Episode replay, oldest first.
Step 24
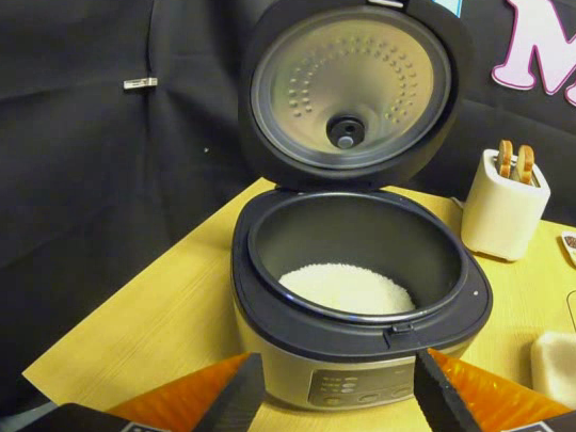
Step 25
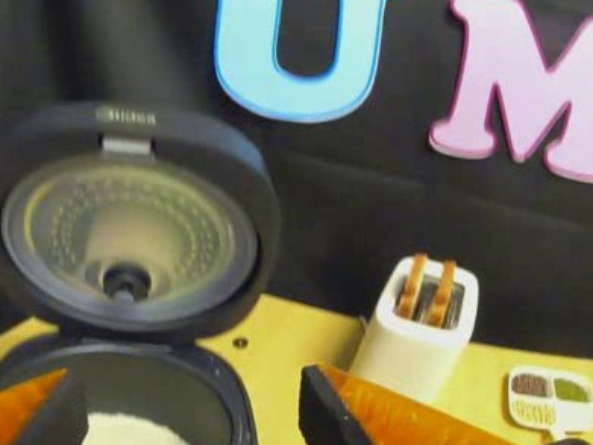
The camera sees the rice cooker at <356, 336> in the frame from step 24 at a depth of 22.2 centimeters.
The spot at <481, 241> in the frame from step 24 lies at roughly 52.8 centimeters from the camera.
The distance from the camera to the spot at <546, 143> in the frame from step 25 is 72.0 centimeters.
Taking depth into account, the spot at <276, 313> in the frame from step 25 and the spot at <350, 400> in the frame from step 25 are 67.1 centimeters apart.
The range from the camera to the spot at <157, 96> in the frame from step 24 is 83.3 centimeters.
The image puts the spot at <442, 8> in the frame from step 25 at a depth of 67.9 centimeters.
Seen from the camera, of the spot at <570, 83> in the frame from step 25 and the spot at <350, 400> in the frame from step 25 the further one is the spot at <570, 83> in the frame from step 25.
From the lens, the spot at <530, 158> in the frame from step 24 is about 46.9 centimeters away.
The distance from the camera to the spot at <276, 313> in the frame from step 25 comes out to 79.2 centimeters.
